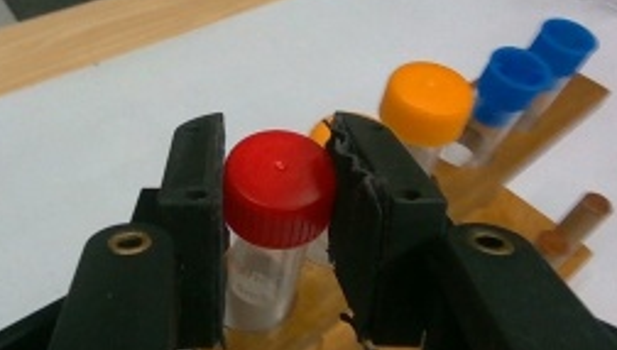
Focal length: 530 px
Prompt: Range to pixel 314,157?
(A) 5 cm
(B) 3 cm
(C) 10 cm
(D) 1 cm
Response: (C)

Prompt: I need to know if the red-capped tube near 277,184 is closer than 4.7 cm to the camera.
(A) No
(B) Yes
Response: (A)

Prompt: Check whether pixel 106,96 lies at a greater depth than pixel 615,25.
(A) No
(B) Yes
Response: (A)

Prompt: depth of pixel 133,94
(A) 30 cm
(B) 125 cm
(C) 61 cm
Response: (A)

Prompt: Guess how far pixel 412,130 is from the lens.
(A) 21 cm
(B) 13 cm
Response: (B)

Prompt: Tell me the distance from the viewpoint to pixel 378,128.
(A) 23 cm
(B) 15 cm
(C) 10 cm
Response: (C)

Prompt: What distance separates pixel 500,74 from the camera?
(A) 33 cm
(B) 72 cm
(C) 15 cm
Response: (C)

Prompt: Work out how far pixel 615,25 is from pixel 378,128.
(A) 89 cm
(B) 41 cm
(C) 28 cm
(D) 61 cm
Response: (B)

